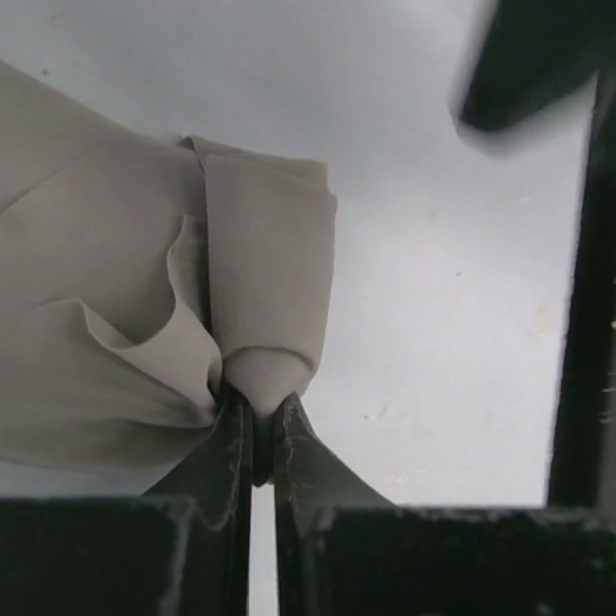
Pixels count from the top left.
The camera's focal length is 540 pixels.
**Question:** For alignment with the cream garment located at <50, 280>, would you move the gripper left or right? Tell me briefly.
**Answer:** I'm going with left.

**Question:** How far must the jaws travel forward to reach the level of the cream garment located at <50, 280>? Tell me briefly.
**Answer:** Approx. 1.2cm.

